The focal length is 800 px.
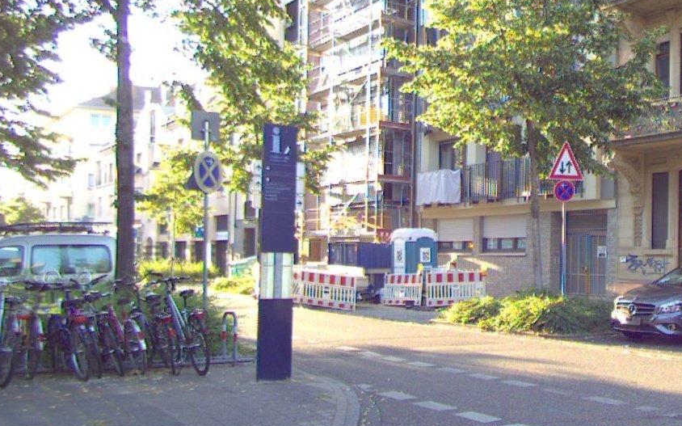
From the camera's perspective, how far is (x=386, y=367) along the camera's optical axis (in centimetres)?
1021

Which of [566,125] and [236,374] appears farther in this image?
[566,125]

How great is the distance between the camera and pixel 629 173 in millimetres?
21549

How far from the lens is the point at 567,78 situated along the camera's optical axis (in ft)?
52.9

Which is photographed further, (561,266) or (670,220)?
(561,266)

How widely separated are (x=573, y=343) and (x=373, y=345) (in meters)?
3.45

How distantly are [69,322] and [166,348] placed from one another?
1470 millimetres

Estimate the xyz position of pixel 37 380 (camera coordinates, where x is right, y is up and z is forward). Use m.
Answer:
(-3.05, -1.66, 8.74)

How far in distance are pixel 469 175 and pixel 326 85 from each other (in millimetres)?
9740

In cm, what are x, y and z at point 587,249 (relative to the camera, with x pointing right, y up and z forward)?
(766, -108, 2398)

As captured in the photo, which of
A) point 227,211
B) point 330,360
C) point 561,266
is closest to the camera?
point 330,360

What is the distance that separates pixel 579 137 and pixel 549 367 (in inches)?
364

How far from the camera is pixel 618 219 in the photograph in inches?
876

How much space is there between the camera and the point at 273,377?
896 cm

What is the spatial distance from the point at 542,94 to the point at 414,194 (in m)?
13.9

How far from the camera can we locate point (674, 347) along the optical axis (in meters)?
12.2

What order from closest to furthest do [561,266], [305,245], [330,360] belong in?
[330,360] → [561,266] → [305,245]

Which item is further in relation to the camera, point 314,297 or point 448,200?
point 448,200

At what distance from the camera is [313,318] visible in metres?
17.2

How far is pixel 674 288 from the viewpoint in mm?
13386

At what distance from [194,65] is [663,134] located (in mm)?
11833

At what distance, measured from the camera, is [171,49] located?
51.1 ft

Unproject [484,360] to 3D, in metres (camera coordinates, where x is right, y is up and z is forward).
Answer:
(1.95, -1.94, 10.66)
